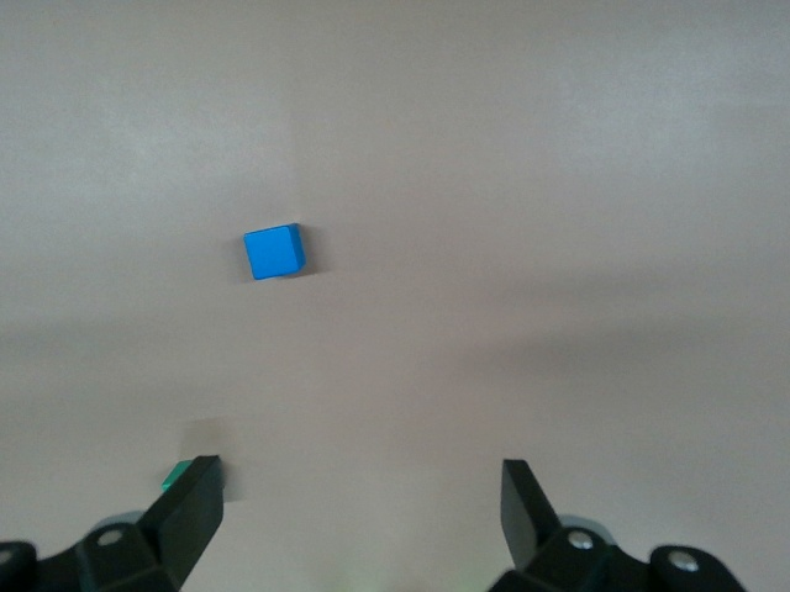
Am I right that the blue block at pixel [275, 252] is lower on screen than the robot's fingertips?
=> no
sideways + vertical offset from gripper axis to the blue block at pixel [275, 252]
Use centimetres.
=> 11.3 cm to the left, then 6.8 cm up
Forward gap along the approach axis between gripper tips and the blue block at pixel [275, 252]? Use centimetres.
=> 34.2 cm
